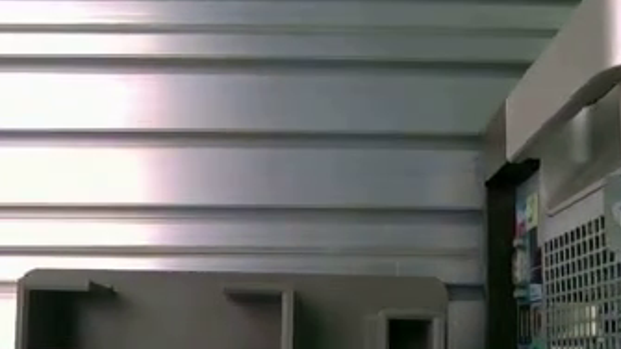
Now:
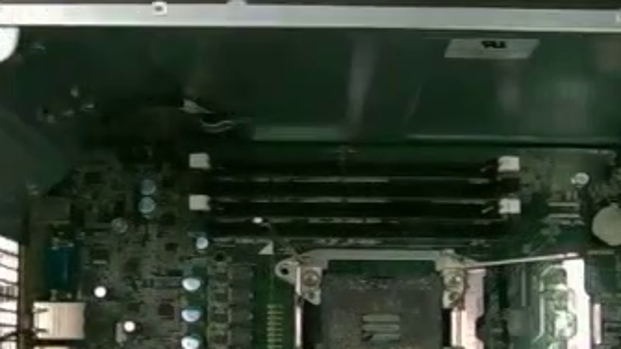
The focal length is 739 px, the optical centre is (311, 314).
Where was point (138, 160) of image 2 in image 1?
hidden
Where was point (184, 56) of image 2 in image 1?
out of view
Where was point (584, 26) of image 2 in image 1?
out of view
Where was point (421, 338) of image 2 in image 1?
out of view
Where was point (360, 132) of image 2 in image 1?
out of view
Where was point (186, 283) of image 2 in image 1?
out of view
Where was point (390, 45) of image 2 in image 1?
out of view
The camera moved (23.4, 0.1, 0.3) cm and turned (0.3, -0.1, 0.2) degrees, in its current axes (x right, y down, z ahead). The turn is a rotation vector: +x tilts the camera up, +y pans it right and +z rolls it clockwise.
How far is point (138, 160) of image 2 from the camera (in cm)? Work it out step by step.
Match in image 1: hidden, so can't triangulate
Estimated depth ≈ 36.3 cm
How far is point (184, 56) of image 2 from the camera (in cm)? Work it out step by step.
Match in image 1: out of view, so can't triangulate
Estimated depth ≈ 24.7 cm
